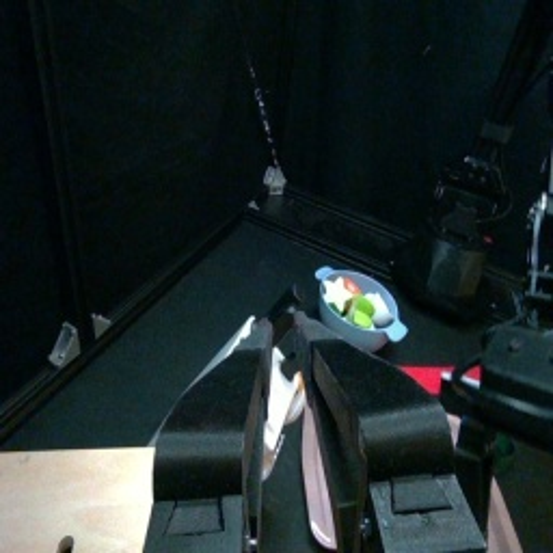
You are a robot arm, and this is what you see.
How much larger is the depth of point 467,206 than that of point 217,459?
56.1 centimeters
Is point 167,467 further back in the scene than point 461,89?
No
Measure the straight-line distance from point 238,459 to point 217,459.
0.4 centimeters
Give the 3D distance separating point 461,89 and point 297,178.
44.5 centimeters
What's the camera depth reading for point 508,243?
84.3 centimeters
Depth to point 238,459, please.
5.9 centimeters
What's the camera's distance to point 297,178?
100.2 centimeters
